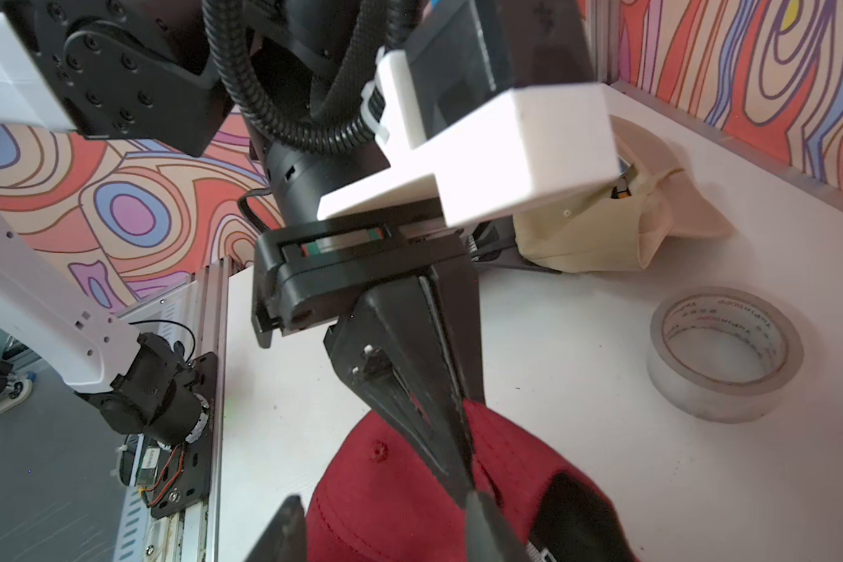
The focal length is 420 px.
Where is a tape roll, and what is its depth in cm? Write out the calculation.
Pixel: (729, 311)
Edge pixels: (695, 415), (747, 293)
Apparent size = sqrt((747 - 695)**2 + (415 - 293)**2) = 133 px
Real size ~ 10.8 cm
Depth = focal length * real size / apparent size = 420 * 10.8 / 133 = 34.1 cm
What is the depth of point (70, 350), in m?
0.381
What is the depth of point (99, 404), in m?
0.434
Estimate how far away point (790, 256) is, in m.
0.408
